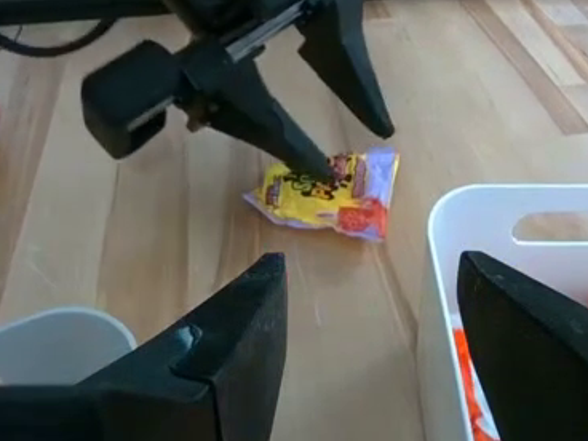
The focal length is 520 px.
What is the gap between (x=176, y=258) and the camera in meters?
0.271

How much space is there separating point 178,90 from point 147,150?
0.111 metres

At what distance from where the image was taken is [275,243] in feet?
0.902

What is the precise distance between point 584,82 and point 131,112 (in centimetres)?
32.3

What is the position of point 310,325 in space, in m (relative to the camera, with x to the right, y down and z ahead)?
(0.008, 0.048, 0.243)

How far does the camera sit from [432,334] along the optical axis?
0.181m

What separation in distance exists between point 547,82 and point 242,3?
24.8 cm

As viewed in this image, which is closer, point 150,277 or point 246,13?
point 246,13

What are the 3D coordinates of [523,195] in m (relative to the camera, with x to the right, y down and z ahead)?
(0.085, -0.009, 0.186)

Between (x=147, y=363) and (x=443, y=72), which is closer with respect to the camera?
(x=147, y=363)

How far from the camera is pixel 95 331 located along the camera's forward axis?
15.8 cm

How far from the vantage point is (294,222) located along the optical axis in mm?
276

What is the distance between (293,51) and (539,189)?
258 millimetres

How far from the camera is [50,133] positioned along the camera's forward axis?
13.30 inches

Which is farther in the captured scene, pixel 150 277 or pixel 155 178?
pixel 155 178

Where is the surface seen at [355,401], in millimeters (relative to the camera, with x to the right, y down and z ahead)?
(26, 75, 218)

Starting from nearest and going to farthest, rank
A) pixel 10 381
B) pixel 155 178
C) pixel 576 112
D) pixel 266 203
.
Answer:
1. pixel 10 381
2. pixel 266 203
3. pixel 155 178
4. pixel 576 112

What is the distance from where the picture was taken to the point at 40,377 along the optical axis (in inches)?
6.63

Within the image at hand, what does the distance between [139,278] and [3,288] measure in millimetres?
63

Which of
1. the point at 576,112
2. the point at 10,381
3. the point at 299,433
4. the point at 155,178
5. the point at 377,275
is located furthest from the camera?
the point at 576,112

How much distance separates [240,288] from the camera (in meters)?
0.088

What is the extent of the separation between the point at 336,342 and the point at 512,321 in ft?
0.523

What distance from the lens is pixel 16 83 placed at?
1.229 feet
